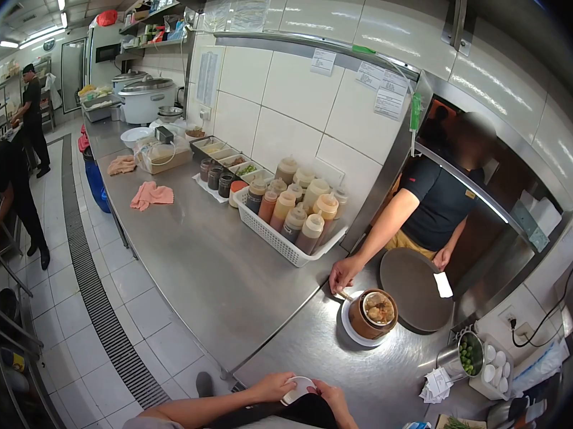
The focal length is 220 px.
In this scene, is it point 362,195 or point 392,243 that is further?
point 392,243

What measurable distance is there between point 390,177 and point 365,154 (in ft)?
0.34

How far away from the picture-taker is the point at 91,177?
4.242 ft

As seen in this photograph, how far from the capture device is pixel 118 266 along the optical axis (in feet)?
4.22

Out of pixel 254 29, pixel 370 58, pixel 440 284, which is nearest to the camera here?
pixel 370 58

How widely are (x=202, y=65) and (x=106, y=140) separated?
2.12 m

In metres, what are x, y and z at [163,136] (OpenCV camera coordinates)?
(-0.612, -0.394, 0.928)

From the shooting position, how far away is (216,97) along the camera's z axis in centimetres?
96.6

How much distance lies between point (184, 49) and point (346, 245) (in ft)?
4.62

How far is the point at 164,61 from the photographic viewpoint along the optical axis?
5.316 ft

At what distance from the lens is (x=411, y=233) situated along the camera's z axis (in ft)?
2.90

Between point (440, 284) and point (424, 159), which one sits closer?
point (424, 159)

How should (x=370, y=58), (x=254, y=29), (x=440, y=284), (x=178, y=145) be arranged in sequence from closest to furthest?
(x=370, y=58), (x=254, y=29), (x=440, y=284), (x=178, y=145)

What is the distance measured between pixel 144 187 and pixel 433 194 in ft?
3.78

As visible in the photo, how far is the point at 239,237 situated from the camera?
0.81 metres

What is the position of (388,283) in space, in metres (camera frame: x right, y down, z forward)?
(0.402, 0.269, 0.765)

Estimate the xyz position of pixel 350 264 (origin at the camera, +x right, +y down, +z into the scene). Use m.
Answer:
(0.194, 0.152, 0.638)

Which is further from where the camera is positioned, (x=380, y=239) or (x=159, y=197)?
(x=159, y=197)

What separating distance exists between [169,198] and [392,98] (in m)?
0.84

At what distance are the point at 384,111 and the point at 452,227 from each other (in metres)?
0.68

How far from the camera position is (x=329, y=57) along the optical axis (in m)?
0.56

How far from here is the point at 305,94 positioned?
68.3cm

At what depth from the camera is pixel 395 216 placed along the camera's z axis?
2.345ft
